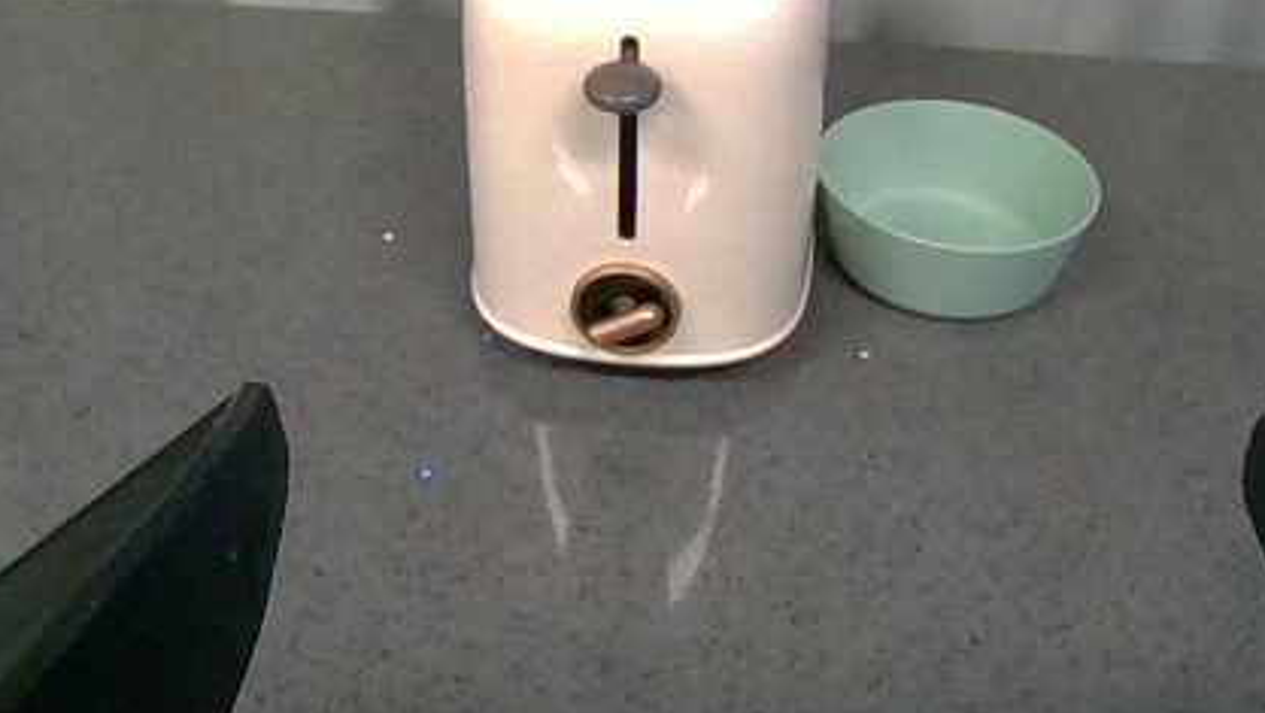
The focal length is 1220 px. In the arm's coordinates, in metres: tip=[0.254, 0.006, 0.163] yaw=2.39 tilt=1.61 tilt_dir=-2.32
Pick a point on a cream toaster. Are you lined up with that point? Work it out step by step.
Cream toaster: pixel (644, 119)
Where the gripper would land if lowered straight down: below the image
Offset right in the image ≈ -0.007 m
Offset up in the image ≈ 0.277 m
Image right, in the arm's axes = (cos(yaw), sin(yaw)) = (cos(2.39), sin(2.39)) = (-0.731, 0.683)
Image up, in the arm's axes = (-sin(yaw), cos(yaw)) = (-0.683, -0.731)
Move = offset right × image right + offset up × image up = -0.007 × (-0.731, 0.683) + 0.277 × (-0.683, -0.731) = (-0.184, -0.207) m
New position = tip + move = (0.254, 0.006) + (-0.184, -0.207) = (0.070, -0.201) m
Distance to move = √((-0.184)² + (-0.207)²) = 0.277 m
Lined up (within 0.02 m)? 0.277 ≥ 0.02, so no
